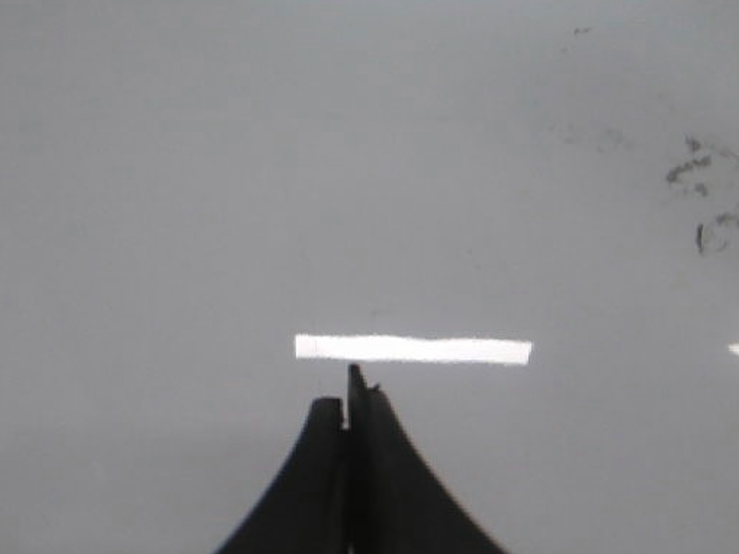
How much space is there between your fingertips and the board at (x=99, y=184)?
Answer:
about 28.2cm
